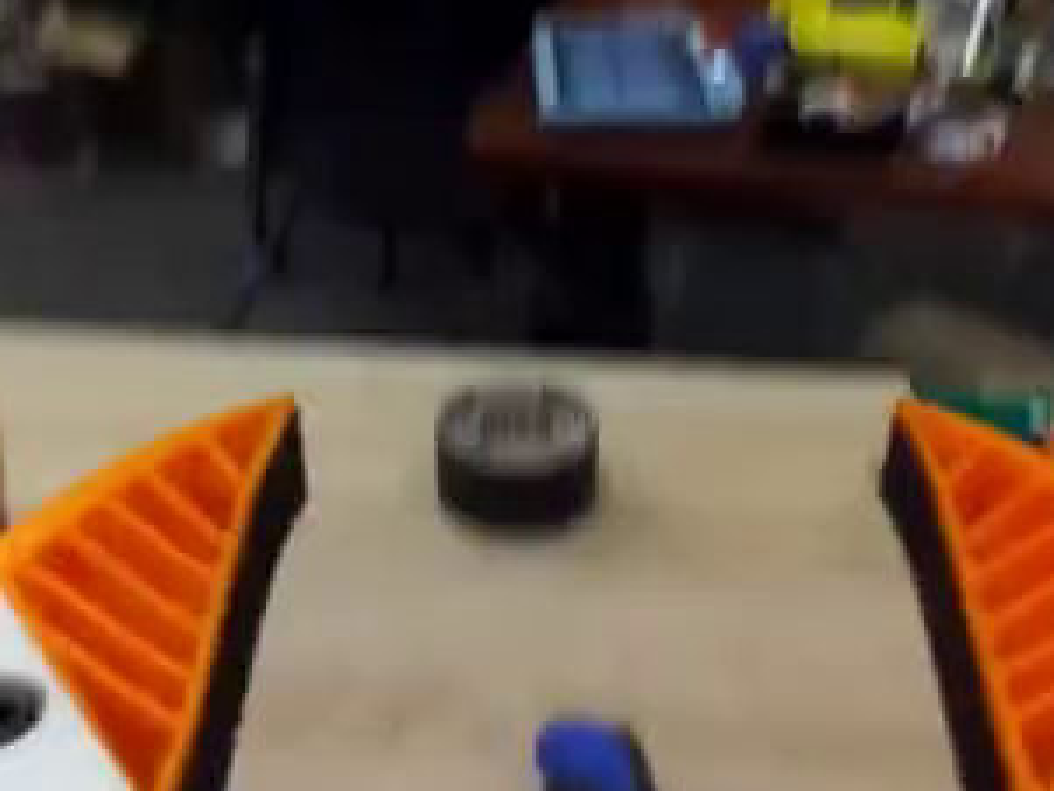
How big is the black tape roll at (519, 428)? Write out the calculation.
True size ~ 8.0 cm
Edges: (439, 458), (597, 458)
Size in the image = 597 - 439 = 158 px
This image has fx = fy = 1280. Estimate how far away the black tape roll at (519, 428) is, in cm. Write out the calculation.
Depth = focal length * true size / size in the image = 1280 * 8.0 / 158 = 64.8 cm
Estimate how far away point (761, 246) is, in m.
2.964
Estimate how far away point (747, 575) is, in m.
0.641
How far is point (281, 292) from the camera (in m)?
2.780
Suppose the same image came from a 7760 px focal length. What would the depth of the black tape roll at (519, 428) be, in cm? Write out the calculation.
Depth = focal length * true size / size in the image = 7760 * 8.0 / 158 = 392.9 cm
